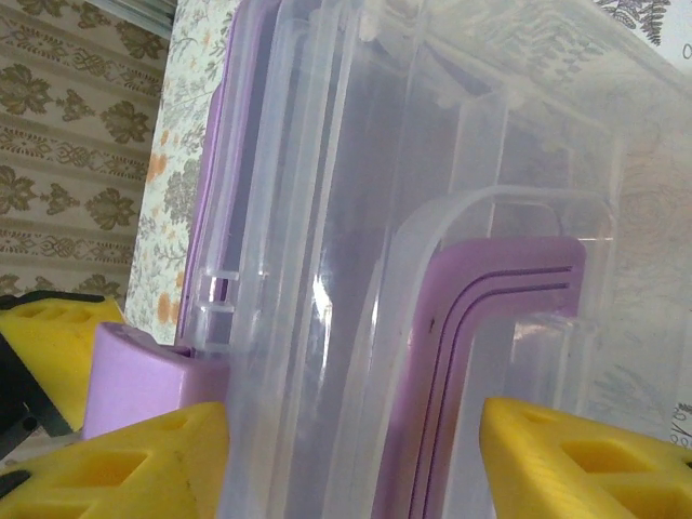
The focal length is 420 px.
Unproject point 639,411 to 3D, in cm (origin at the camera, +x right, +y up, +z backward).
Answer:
(11.8, -6.2, -17.0)

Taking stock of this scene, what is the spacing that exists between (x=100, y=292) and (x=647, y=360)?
2.426ft

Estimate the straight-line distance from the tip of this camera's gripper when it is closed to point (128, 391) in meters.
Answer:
0.07

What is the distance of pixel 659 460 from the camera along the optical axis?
0.206 ft

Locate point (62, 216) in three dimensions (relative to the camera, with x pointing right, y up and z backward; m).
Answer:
(-0.436, 0.064, -0.635)

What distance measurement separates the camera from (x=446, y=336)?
90 mm

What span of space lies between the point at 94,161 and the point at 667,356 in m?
0.74

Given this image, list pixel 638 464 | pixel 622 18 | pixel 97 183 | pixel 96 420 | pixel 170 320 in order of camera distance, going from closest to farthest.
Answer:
pixel 638 464 < pixel 96 420 < pixel 622 18 < pixel 170 320 < pixel 97 183

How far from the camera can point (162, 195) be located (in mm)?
570

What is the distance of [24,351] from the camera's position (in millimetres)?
164

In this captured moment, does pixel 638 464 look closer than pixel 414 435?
Yes

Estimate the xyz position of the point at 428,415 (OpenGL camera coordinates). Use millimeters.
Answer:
(17, -33, -90)

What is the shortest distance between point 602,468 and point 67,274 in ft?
2.47

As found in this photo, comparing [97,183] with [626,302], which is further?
[97,183]

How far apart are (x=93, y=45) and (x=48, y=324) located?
0.65 m

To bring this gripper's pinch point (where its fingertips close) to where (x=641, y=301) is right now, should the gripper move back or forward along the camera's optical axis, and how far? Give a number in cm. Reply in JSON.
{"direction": "forward", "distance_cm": 8.1}

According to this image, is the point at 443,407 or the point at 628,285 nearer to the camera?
the point at 443,407

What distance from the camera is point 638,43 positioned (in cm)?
18.5

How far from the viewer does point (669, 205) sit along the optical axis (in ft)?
0.56

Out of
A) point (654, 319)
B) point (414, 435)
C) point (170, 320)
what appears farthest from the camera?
point (170, 320)

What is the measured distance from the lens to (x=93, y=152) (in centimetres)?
65.3

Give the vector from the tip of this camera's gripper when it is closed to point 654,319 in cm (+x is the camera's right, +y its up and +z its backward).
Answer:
(12.3, 1.1, -7.7)

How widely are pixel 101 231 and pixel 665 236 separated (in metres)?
0.73

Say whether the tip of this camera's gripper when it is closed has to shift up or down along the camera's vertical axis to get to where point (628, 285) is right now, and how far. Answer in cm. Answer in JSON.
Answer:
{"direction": "up", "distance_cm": 2.4}

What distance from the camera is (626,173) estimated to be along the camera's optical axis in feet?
0.60

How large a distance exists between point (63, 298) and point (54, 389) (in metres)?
0.04

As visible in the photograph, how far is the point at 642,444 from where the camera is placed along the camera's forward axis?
0.222 feet
